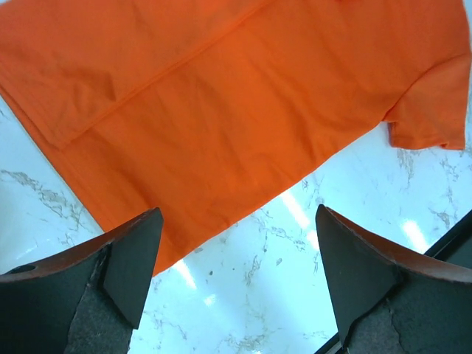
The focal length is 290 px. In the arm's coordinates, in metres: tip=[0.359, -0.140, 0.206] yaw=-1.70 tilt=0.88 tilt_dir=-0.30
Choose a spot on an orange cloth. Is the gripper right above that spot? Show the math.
Orange cloth: pixel (190, 108)
Spot straight below the gripper: (205, 191)
Error right in the picture ≈ -0.016 m
Error up in the picture ≈ 0.094 m
Picture right, in the arm's axes = (cos(yaw), sin(yaw)) = (cos(-1.70), sin(-1.70)) = (-0.129, -0.992)
Picture up, in the arm's axes = (-sin(yaw), cos(yaw)) = (0.992, -0.129)
Move = error right × picture right + error up × picture up = -0.016 × (-0.129, -0.992) + 0.094 × (0.992, -0.129) = (0.095, 0.004) m
Target = tip + move = (0.359, -0.140) + (0.095, 0.004) = (0.454, -0.136) m
Length of the move = √(0.095² + 0.004²) = 0.095 m
Lined up (within 0.02 m)? 0.095 ≥ 0.02, so no
